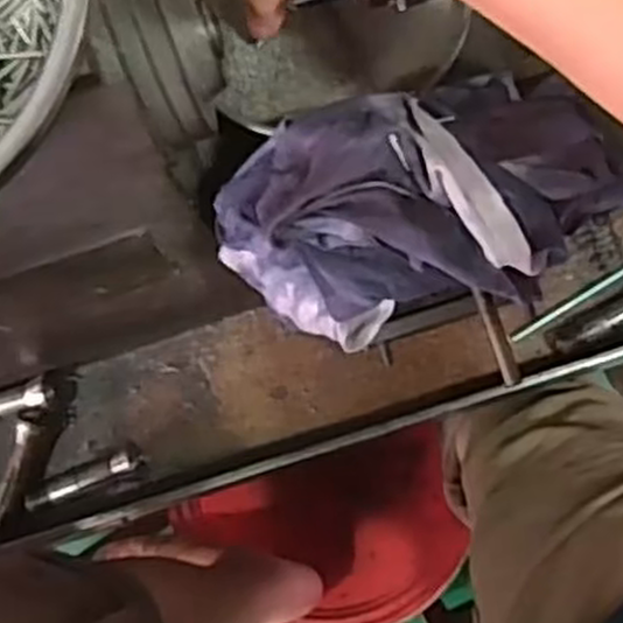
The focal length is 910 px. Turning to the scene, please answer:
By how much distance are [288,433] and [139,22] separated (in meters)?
0.314

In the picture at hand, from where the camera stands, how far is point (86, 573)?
0.566 metres

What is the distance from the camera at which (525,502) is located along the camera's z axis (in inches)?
21.69

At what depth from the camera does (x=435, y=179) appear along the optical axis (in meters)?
0.352

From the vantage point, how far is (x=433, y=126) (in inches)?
14.56

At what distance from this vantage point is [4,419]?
24.33 inches

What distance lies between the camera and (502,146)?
1.224 feet

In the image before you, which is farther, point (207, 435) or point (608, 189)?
point (207, 435)

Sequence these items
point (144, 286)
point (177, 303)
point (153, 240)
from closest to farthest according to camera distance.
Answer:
1. point (153, 240)
2. point (144, 286)
3. point (177, 303)

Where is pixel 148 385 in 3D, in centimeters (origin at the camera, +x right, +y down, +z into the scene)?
(-10.7, 4.9, 61.6)

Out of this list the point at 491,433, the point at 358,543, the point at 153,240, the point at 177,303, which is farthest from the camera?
the point at 358,543

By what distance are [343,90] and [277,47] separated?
0.040 m

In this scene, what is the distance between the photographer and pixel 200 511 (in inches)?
35.58

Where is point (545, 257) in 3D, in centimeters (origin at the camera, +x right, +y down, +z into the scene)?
(9.9, -2.3, 37.7)

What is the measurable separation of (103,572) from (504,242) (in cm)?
35.8

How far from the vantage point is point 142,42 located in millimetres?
355

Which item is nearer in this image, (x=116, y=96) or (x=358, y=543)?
(x=116, y=96)

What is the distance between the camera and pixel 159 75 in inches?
14.09

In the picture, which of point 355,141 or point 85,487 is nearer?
point 355,141

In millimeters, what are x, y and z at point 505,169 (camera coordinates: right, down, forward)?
(79, -58, 363)

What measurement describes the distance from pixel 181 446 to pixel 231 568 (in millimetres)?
241

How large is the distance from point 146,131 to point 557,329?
318 millimetres

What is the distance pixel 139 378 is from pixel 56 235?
212 mm
